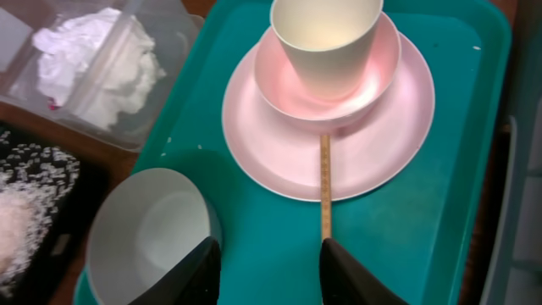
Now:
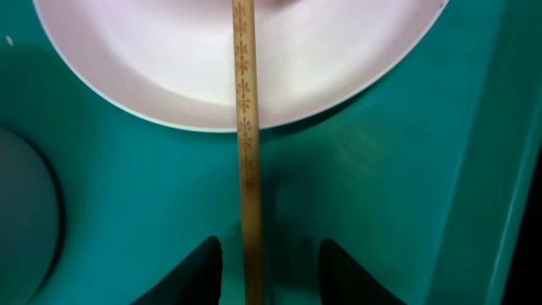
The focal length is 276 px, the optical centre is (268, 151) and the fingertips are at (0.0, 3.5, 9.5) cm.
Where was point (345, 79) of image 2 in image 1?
[374, 176]
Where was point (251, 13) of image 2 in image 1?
[328, 141]
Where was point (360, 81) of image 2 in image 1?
[382, 179]
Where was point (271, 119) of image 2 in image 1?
[336, 195]
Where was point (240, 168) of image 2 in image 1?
[322, 218]
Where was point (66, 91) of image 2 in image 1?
[228, 175]
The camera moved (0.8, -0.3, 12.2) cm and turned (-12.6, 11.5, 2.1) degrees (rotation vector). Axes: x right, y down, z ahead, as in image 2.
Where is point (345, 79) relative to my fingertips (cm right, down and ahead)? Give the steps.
Match in image 1: (374, 176)
Lens distortion: small
Without the rotation = (374, 176) rotated by (12.6, -11.5, -2.1) degrees = (314, 112)
Disparity in y = 112 - 79 = 33 px
Pixels from centre = 112 - 151 = -39 px
Depth = (focal length * move down - pixels from centre * move ahead) / disparity = (276 * (-0.3) - (-39) * 12.2) / 33 = (-82.8 - (-475.8)) / 33 = 393 / 33 = 11.9 cm
Right of the camera = (x - centre x) * depth / focal length = (345 - 268) * 11.9 / 276 = 3.3 cm
Down from the camera = (y - centre y) * depth / focal length = (79 - 151) * 11.9 / 276 = -3.1 cm
Offset = (right, down, depth) - fingertips = (3.3, -3.1, 11.9) - (0.0, 3.5, 9.5) = (3.3, -6.6, 2.4) cm
Between the fingers? no
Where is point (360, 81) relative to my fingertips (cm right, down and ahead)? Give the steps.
Match in image 1: (382, 179)
Lens distortion: small
Without the rotation = (382, 179) rotated by (12.6, -11.5, -2.1) degrees = (321, 115)
Disparity in x = 321 - 360 = -39 px
Pixels from centre = 321 - 268 = 53 px
Depth = (focal length * move right - pixels from centre * move ahead) / disparity = (276 * 0.8 - 53 * 12.2) / (-39) = (220.8 - 646.6) / (-39) = -425.8 / (-39) = 10.9 cm
Right of the camera = (x - centre x) * depth / focal length = (360 - 268) * 10.9 / 276 = 3.6 cm
Down from the camera = (y - centre y) * depth / focal length = (81 - 151) * 10.9 / 276 = -2.8 cm
Offset = (right, down, depth) - fingertips = (3.6, -2.8, 10.9) - (0.0, 3.5, 9.5) = (3.6, -6.3, 1.4) cm
Between the fingers? no
